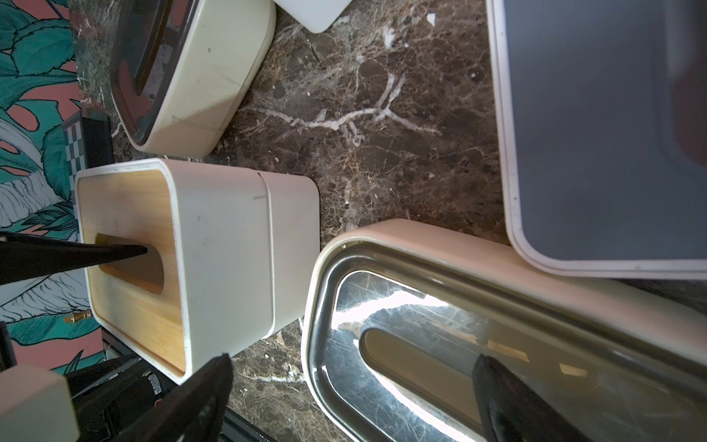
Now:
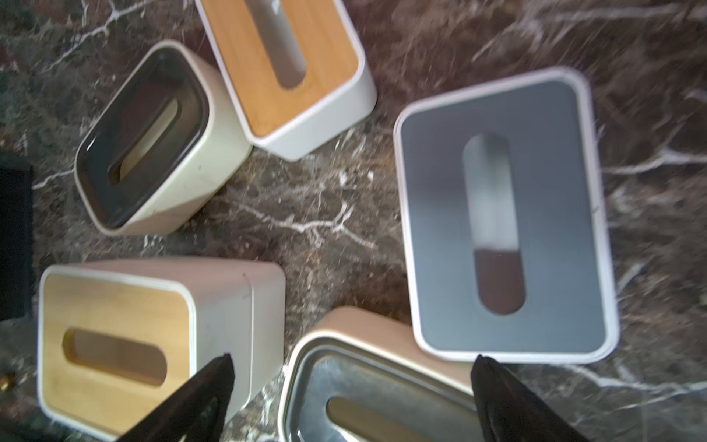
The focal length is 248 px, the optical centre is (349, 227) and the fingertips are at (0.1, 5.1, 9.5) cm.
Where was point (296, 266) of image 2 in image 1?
[331, 177]
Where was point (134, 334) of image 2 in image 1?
[135, 236]
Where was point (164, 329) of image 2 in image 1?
[156, 225]
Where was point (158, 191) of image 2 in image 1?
[170, 87]
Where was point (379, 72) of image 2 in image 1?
out of view
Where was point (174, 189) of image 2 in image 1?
[187, 85]
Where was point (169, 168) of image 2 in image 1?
[176, 51]
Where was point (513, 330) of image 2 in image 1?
out of view
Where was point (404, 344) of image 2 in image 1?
[485, 255]
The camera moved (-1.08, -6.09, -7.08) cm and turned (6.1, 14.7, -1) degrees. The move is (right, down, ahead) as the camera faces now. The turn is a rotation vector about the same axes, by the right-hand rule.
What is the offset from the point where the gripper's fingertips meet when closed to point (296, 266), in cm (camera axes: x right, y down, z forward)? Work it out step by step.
Same point in image 1: (331, 177)
Lens distortion: small, but non-square pixels can throw off triangulation
Depth by eye ≈ 28.3 cm
Right of the camera ≈ -6.0 cm
Down from the camera ≈ 4.2 cm
Offset = (right, down, depth) - fingertips = (-6.0, 4.2, 28.3) - (0.1, 5.1, 9.5) = (-6.1, -0.9, 18.8) cm
Is that point where the fingertips would close? no
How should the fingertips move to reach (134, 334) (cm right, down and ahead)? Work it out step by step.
Same point in image 1: (135, 236)
Lens distortion: small
With the camera's turn undone = (135, 236) rotated by (-6.1, -14.7, 1) degrees = (-16, 265)
Disparity in x = -16 - 134 = -150 px
Pixels from centre = -16 - 349 = -365 px
Depth = (focal length × move right - pixels from centre × move ahead) / disparity = (248 × (-1.08) - (-365) × (-7.08)) / (-150) = (-267.84 - 2584.2) / (-150) = -2852.04 / (-150) = 19.0 cm
Right of the camera ≈ -16.6 cm
Down from the camera ≈ 7.7 cm
Offset = (right, down, depth) - fingertips = (-16.6, 7.7, 19.0) - (0.1, 5.1, 9.5) = (-16.7, 2.6, 9.5) cm
Is that point where the fingertips would close? no
